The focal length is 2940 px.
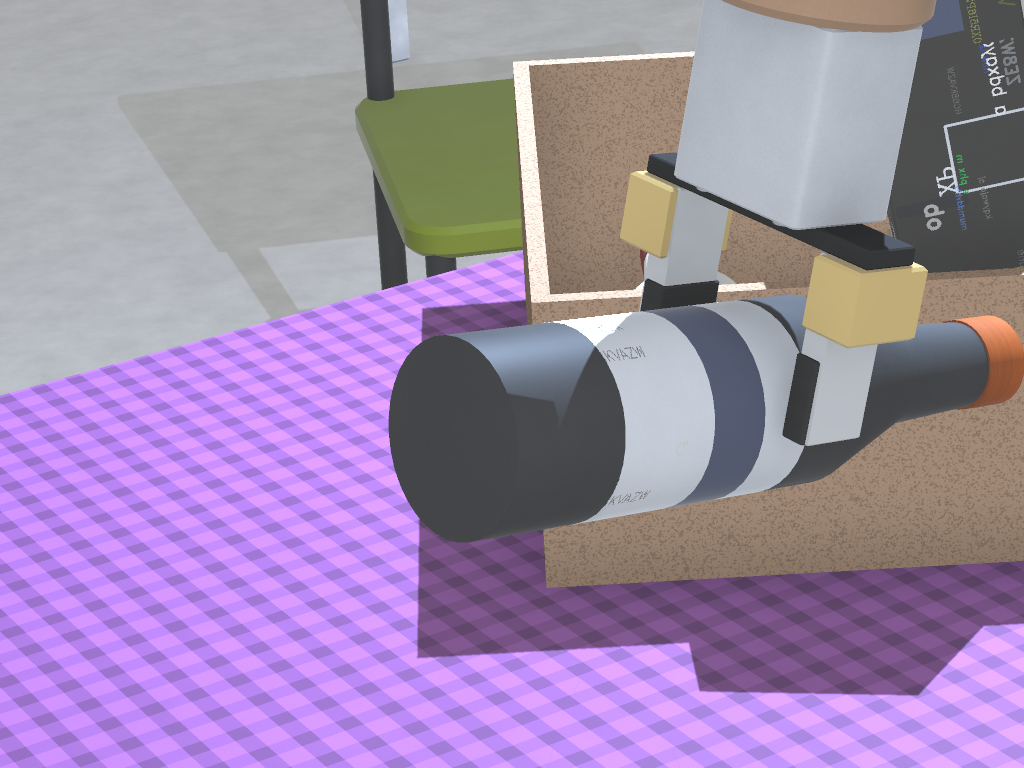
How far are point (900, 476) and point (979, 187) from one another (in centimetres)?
11.5

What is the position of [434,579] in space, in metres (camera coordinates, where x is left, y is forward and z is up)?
(0.030, 1.158, -0.077)

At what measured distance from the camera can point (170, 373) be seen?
4.465ft

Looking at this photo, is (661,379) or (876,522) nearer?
(661,379)

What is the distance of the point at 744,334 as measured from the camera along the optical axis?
88.6cm

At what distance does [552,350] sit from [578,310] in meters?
0.259

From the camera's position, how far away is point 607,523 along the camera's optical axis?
113.6cm

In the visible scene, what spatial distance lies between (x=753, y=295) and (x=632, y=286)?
31.5 cm

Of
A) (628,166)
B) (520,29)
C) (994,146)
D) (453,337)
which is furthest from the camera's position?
(520,29)

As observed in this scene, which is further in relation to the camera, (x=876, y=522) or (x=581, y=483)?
(x=876, y=522)

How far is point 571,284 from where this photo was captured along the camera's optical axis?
4.628 ft

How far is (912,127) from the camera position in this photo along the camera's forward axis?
110.1 cm

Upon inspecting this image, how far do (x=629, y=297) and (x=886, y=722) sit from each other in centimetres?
18.5

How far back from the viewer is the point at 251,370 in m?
1.359

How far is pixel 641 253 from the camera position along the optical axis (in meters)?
1.369

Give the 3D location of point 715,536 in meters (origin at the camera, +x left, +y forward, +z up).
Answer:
(-0.079, 1.139, -0.059)

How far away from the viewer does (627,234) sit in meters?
0.928
